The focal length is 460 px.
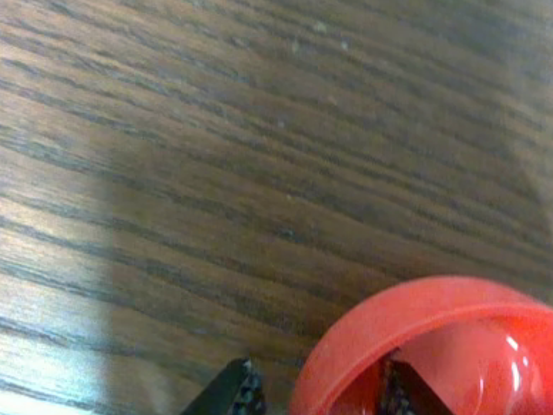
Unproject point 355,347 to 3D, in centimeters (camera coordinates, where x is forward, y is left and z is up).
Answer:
(7.7, -1.4, -2.4)

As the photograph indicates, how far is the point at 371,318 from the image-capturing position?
0.086 m

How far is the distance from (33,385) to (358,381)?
0.230 ft

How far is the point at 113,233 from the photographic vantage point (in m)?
0.104

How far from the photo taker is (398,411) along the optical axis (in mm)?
77

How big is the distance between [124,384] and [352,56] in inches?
3.50

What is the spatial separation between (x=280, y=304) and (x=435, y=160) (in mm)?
49

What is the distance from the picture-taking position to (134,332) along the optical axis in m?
0.104

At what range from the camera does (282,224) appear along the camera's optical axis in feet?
0.343

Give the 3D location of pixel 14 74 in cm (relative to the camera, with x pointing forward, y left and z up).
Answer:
(10.3, 5.4, 2.7)

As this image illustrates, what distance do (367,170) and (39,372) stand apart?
84 millimetres

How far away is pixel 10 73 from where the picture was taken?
0.103 meters

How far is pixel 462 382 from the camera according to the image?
9.6 centimetres

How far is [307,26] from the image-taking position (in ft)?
0.342

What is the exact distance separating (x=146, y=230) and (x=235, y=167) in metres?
0.024

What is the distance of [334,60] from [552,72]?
5.3 centimetres

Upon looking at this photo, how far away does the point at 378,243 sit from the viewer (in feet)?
0.345

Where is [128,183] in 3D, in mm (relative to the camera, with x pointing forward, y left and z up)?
(104, 31, 5)
